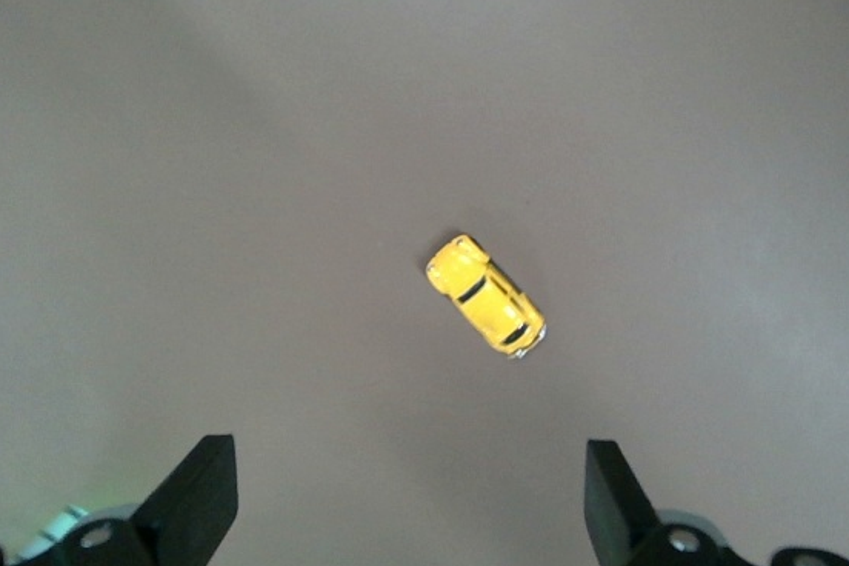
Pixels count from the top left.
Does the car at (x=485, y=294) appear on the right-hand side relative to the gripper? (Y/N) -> Y
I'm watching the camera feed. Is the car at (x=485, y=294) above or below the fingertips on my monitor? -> above
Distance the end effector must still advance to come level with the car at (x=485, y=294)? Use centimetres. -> 29.5
